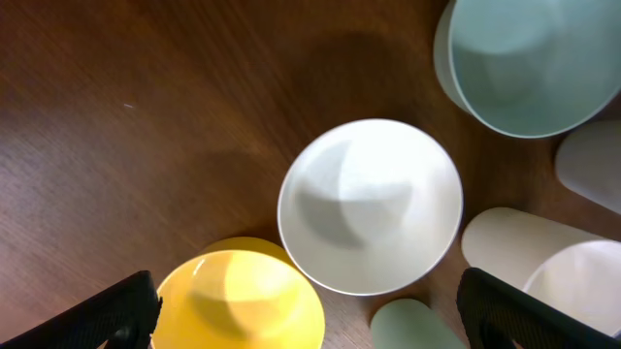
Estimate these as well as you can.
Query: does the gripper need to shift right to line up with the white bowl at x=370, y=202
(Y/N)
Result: Y.
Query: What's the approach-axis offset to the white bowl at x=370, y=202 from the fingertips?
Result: 144 mm.
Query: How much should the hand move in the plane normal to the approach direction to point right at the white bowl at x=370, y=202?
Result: Right by 46 mm, down by 56 mm.
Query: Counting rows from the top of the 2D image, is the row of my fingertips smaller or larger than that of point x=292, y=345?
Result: Smaller.
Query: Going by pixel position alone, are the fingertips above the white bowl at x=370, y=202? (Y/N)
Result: N.
